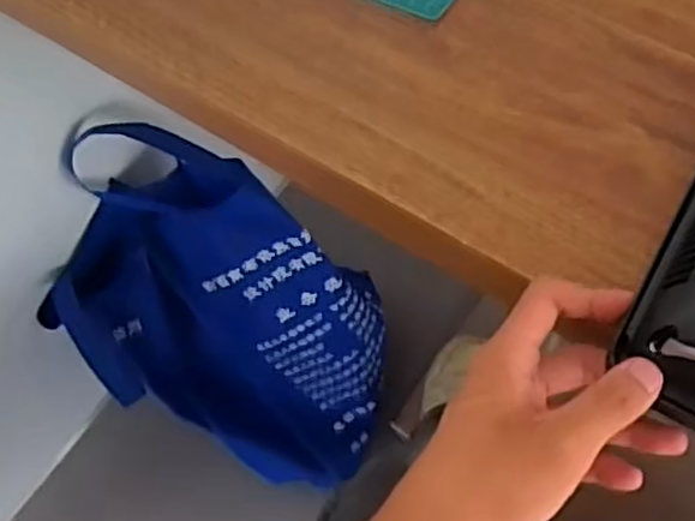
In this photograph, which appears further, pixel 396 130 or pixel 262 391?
pixel 262 391

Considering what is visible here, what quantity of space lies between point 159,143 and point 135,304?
0.775 ft

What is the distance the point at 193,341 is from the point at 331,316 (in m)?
0.168

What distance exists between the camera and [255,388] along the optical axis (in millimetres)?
978

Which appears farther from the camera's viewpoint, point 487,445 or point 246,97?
point 246,97

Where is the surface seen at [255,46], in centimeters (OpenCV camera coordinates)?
(-5.4, -12.5, 46.7)

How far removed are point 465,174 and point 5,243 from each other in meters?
0.540

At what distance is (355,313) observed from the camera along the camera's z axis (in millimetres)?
926

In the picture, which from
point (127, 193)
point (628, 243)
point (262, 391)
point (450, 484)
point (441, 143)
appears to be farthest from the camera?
point (262, 391)

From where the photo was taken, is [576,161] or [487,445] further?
[576,161]

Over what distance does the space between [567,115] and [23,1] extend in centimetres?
33.2

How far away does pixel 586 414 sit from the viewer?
31.0 centimetres

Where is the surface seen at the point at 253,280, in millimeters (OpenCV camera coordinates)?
(-103, 22, 884)

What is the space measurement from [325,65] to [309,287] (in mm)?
460

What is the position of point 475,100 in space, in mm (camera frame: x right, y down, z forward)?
(71, -88, 435)

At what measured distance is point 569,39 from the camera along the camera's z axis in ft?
1.489

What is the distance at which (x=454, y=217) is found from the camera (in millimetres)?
393

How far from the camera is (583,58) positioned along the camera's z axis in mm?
446

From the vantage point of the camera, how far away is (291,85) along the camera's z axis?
450mm

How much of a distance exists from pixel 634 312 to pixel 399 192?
0.420 feet

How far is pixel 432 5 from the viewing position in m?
0.470

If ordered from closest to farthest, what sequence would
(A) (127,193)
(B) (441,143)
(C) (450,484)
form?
(C) (450,484)
(B) (441,143)
(A) (127,193)

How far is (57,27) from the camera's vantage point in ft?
1.592
